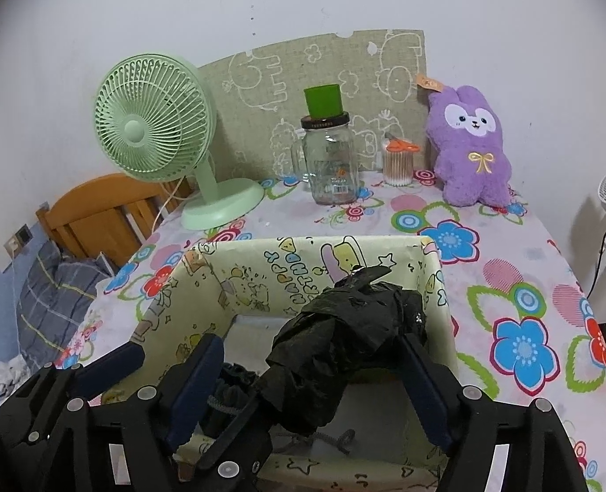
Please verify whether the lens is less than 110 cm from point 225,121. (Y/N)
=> Y
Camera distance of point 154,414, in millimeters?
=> ~62 mm
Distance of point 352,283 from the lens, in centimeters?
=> ~12.6 cm
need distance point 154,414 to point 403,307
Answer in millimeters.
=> ~111 mm
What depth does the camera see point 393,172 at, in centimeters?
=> ~43.6 cm
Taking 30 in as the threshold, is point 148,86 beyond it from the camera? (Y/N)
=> N
